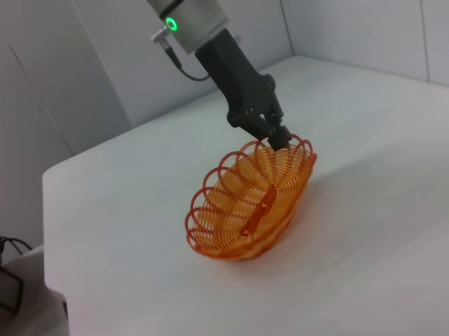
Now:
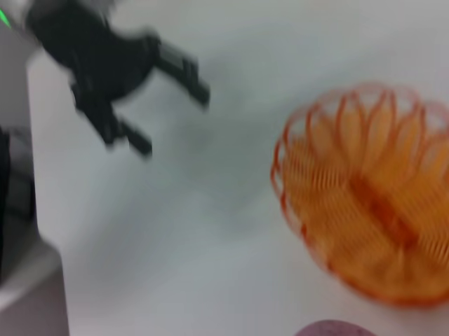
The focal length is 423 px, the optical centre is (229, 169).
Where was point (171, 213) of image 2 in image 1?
[171, 260]
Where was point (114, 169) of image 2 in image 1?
[120, 233]
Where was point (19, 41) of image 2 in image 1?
[31, 157]
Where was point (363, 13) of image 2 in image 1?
[325, 123]
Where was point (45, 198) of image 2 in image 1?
[54, 259]
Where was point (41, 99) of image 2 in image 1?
[56, 189]
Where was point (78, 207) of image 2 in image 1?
[86, 263]
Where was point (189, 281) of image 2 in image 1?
[185, 306]
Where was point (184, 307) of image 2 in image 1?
[181, 325]
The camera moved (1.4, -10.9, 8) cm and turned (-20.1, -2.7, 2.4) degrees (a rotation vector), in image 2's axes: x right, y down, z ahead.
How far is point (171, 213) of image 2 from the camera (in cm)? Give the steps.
Match in image 1: (171, 260)
Lens distortion: small
With the camera's turn undone = (171, 260) rotated by (20.1, 2.7, -2.4) degrees = (193, 112)
Disparity in y = 112 - 213 = -101 px
Pixels from centre = 112 - 169 = -57 px
Depth = (focal length * move down - pixels from centre * move ahead) / disparity = (423 * (-10.9) - (-57) * 8) / (-101) = (-4610.7 - (-456)) / (-101) = -4154.7 / (-101) = 41.1 cm
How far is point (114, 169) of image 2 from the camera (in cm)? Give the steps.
Match in image 1: (120, 233)
Lens distortion: small
With the camera's turn undone = (120, 233) rotated by (20.1, 2.7, -2.4) degrees = (140, 87)
Disparity in y = 87 - 169 = -82 px
Pixels from centre = 87 - 169 = -82 px
Depth = (focal length * move down - pixels from centre * move ahead) / disparity = (423 * (-10.9) - (-82) * 8) / (-82) = (-4610.7 - (-656)) / (-82) = -3954.7 / (-82) = 48.2 cm
